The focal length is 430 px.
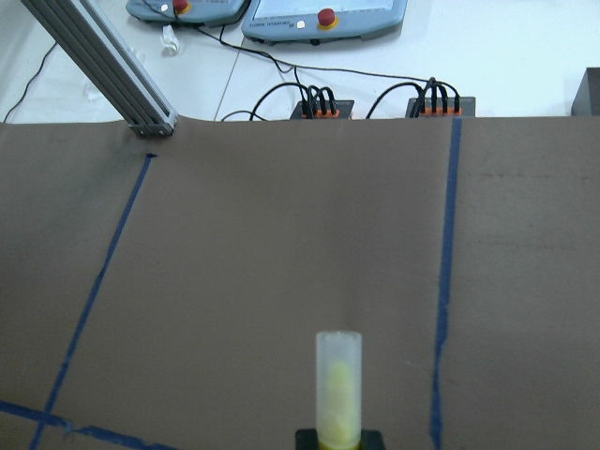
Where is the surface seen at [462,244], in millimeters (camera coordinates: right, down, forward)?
(161, 21, 432)

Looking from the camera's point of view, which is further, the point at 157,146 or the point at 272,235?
the point at 157,146

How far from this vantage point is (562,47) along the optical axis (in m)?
0.636

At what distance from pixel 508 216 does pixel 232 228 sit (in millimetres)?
301

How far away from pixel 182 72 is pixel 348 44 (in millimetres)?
324

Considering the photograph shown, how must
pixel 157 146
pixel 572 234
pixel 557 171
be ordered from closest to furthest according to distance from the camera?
pixel 572 234 < pixel 557 171 < pixel 157 146

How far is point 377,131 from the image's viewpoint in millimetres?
523

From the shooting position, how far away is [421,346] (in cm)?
39.8

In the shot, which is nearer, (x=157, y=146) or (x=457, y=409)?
(x=457, y=409)

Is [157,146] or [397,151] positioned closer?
[397,151]

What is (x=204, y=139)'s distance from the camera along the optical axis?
1.945 feet

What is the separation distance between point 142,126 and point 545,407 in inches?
22.09

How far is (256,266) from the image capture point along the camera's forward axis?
0.481 metres

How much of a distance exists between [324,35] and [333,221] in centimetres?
41.0

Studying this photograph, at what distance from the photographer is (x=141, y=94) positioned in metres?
0.538

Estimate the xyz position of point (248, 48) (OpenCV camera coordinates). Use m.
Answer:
(-0.098, -0.331, 0.817)

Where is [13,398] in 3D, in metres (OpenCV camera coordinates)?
(-0.323, 0.197, 0.484)

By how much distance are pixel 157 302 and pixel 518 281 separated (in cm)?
37.9

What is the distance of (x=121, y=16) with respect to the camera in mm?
989

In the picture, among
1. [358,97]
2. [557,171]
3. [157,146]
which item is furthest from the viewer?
[358,97]

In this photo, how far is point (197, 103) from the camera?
78.6 centimetres

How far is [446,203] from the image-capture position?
457 mm

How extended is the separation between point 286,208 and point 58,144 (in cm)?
40.8
